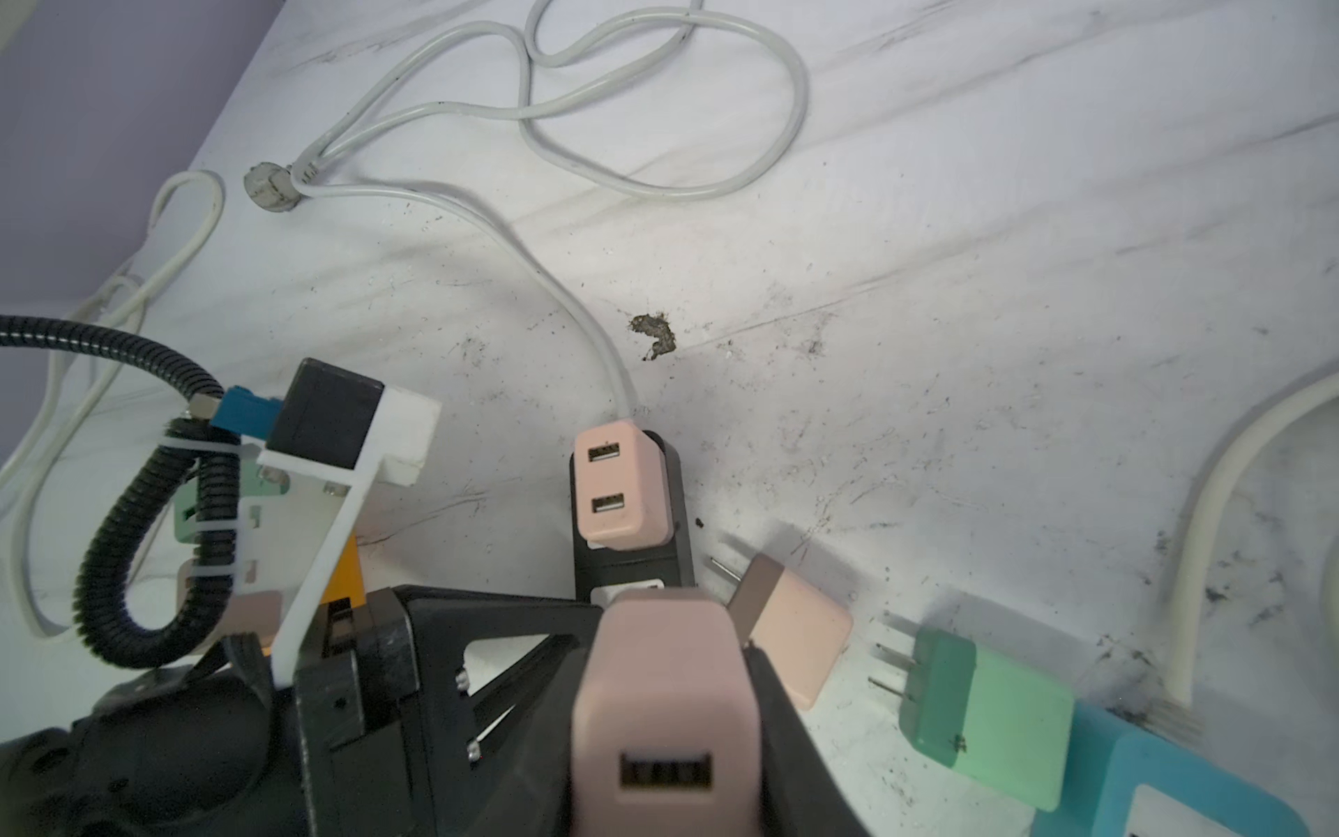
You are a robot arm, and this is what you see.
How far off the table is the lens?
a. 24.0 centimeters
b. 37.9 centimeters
a
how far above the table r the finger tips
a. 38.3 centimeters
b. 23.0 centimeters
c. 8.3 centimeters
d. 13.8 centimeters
d
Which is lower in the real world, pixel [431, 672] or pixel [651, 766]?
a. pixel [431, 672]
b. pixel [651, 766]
a
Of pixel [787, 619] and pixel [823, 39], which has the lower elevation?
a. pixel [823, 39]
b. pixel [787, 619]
a
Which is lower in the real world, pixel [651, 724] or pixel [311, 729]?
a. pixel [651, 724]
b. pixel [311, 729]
b
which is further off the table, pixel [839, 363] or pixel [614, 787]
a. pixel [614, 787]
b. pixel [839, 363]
a
